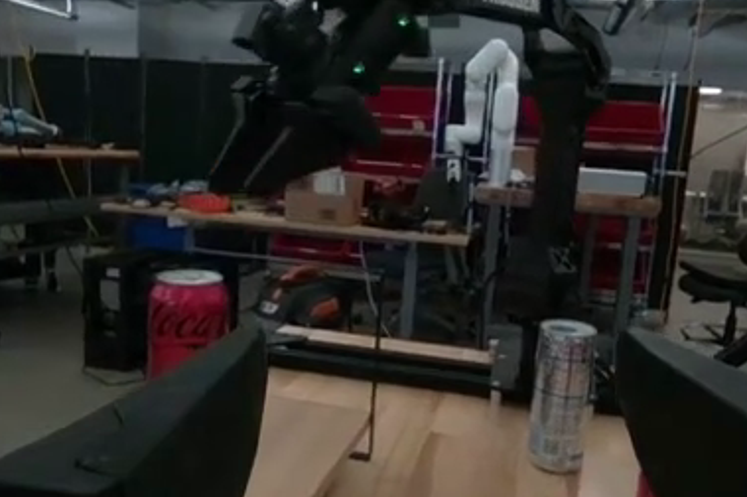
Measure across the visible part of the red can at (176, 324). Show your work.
Actual span: about 6.3 cm
Opposite edges: (148, 324), (227, 324)
Span in pixels = 227 - 148 = 79 px
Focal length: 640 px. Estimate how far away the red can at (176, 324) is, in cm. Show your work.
Distance = focal length * actual span / span in pixels = 640 * 6.3 / 79 = 51.0 cm
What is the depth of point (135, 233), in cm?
372.3
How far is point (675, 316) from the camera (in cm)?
355.4
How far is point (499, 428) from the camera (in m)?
0.688
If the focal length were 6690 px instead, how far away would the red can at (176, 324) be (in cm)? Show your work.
Distance = focal length * actual span / span in pixels = 6690 * 6.3 / 79 = 533.5 cm
